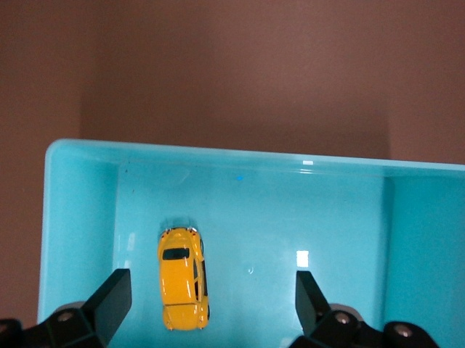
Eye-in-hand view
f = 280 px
Quick one: fingertip distance to the turquoise bin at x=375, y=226, in centimeters? Reply in plain English.
Straight-line range from the fingertips to the turquoise bin: 20.9 cm.
Quick one: fingertip distance to the yellow beetle car, in centimeters? Reply in plain English.
Straight-line range from the fingertips to the yellow beetle car: 12.8 cm.
